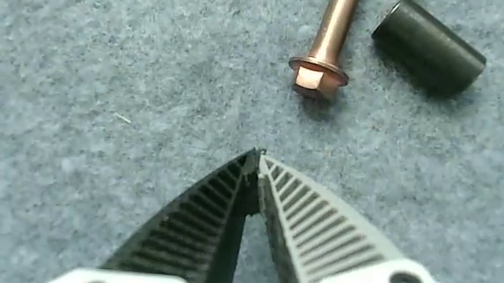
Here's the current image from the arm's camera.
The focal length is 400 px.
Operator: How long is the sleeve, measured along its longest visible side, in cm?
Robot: 3.4 cm
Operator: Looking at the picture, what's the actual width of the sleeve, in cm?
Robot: 1.9 cm
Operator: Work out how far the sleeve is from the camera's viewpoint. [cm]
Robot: 12.7 cm
